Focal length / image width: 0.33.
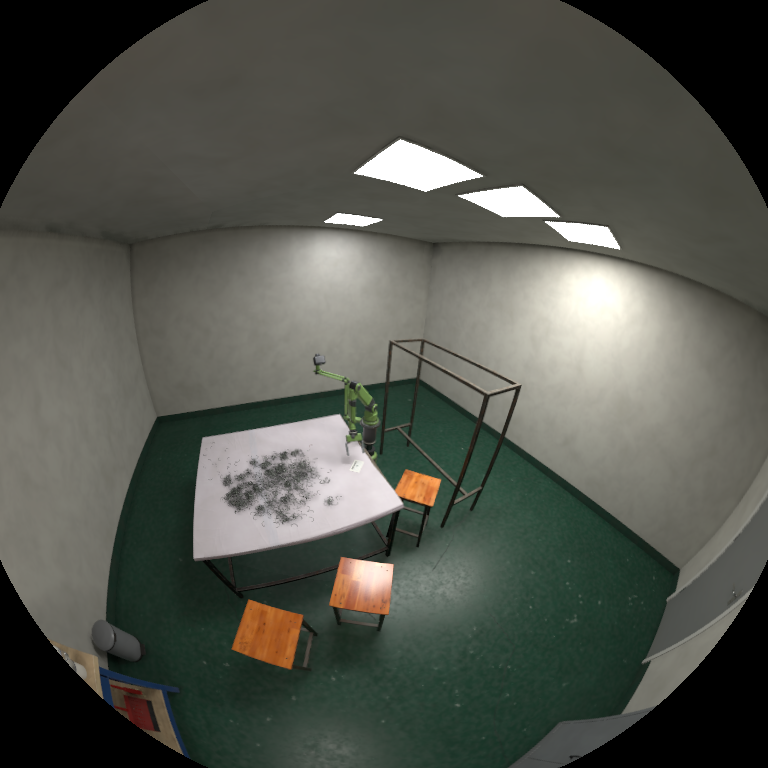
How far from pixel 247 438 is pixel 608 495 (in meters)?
3.886

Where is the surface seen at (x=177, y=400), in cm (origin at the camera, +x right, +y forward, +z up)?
(-321.5, 304.7, -25.7)

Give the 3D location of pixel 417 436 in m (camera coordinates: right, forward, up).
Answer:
(0.472, 3.512, -0.739)

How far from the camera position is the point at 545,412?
2.761 metres

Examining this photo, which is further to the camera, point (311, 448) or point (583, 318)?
point (583, 318)

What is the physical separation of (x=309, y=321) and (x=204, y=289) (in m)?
1.677

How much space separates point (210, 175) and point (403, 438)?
11.537ft

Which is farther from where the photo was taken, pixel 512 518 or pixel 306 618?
pixel 512 518

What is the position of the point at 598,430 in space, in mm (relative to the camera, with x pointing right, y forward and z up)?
(2406, 2110, -522)

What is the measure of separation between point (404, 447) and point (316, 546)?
5.761 ft

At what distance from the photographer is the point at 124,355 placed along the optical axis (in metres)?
2.027

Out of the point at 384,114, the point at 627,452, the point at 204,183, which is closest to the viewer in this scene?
the point at 384,114

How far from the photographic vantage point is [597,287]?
190.2 centimetres

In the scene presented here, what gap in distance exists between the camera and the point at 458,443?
11.177 feet

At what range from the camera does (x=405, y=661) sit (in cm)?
97.0

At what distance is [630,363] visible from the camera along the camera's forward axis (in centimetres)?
171.4

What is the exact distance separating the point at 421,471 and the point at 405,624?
1781mm

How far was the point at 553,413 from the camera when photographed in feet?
8.712

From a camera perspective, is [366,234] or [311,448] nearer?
[311,448]

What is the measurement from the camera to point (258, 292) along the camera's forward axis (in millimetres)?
3132

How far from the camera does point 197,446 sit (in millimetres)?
2727

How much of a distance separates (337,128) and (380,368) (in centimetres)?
405.2

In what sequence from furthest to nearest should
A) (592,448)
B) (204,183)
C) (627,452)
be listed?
(592,448), (627,452), (204,183)
